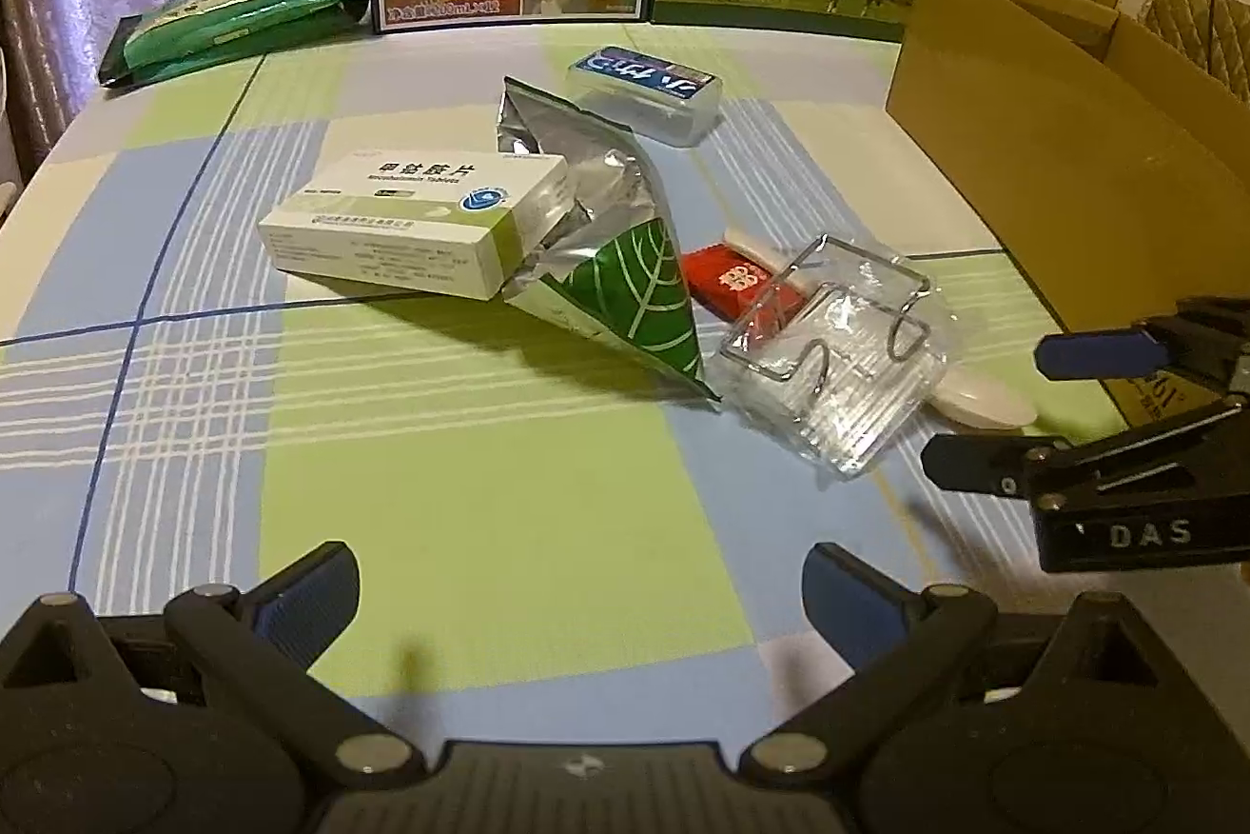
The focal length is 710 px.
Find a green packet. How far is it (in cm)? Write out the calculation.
Pixel: (606, 273)
Endpoints: (526, 260), (667, 224)
Apparent span = √((667 − 526)² + (260 − 224)²) = 146 px
Real span ≈ 5.7 cm
Depth = focal length × real span / apparent span = 710 × 5.7 / 146 = 27.7 cm
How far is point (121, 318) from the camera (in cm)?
27.5
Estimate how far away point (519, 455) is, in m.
0.244
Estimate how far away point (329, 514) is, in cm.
22.2
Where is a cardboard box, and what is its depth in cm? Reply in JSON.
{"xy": [1135, 191], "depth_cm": 24.9}
